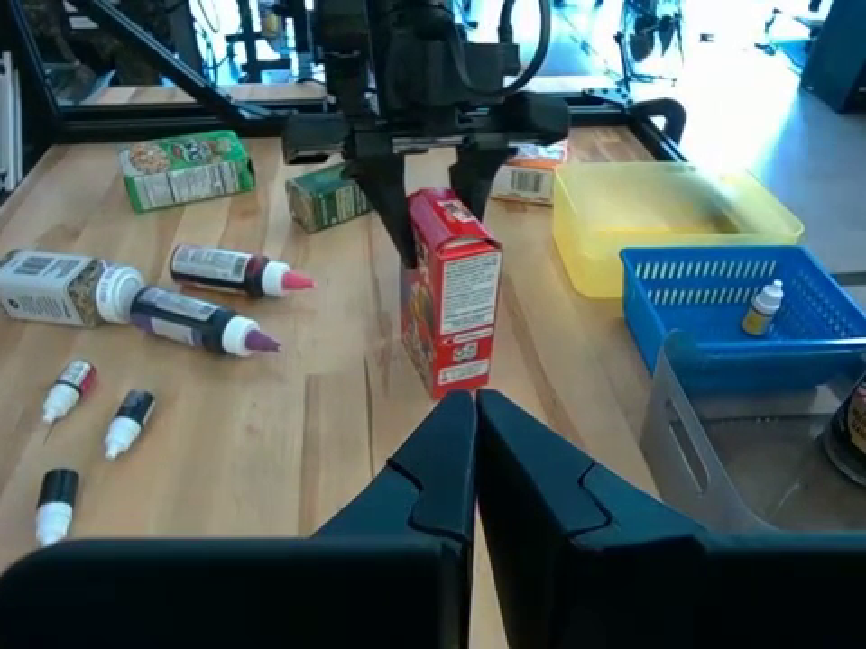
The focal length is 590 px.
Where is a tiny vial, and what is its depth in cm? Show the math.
Position in the image: (134, 413)
Endpoints: (108, 459), (146, 391)
Apparent span = √((146 - 108)² + (459 - 391)²) = 78 px
Physical span ≈ 4.8 cm
Depth = focal length · physical span / apparent span = 590 · 4.8 / 78 = 36.3 cm
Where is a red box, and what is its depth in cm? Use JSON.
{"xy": [451, 282], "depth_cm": 34.6}
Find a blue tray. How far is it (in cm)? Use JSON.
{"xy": [691, 285], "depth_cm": 47.4}
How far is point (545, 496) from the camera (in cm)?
6.6
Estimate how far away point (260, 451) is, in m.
0.377
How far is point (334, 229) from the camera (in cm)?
57.2
